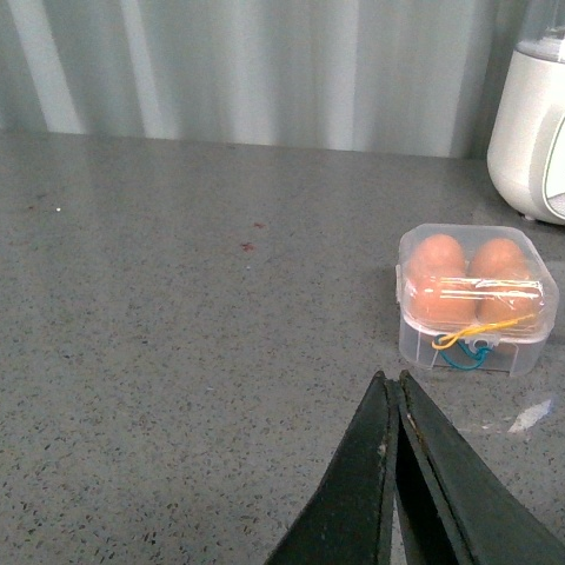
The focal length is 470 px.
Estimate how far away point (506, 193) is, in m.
0.533
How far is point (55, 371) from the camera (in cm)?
29.5
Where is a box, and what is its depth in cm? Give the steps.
Location: (476, 287)
Edge pixels: (397, 292), (556, 305)
Span in the image = √((556 - 397)² + (305 - 292)²) = 160 px
Actual span ≈ 10.2 cm
Distance = focal length × actual span / span in the image = 470 × 10.2 / 160 = 30.0 cm
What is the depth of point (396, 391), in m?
0.091
